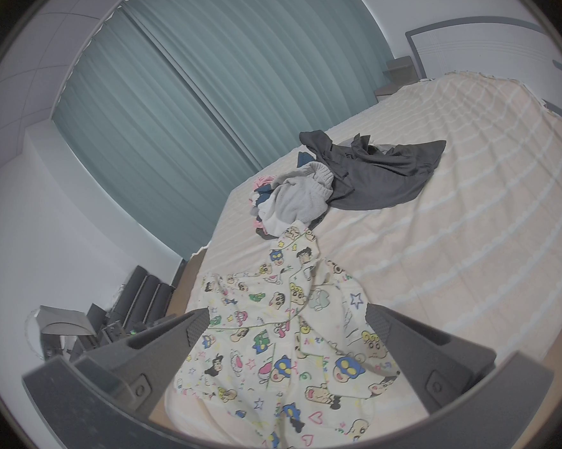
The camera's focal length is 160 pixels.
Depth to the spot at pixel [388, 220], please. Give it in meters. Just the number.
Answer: 0.34
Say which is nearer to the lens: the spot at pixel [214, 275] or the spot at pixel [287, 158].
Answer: spot at pixel [214, 275]
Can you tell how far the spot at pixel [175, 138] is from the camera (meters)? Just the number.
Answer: 1.26
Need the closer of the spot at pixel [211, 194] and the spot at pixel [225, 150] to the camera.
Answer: spot at pixel [225, 150]
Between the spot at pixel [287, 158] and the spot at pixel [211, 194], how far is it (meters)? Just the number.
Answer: 0.95
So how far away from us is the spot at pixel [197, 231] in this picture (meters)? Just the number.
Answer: 1.91
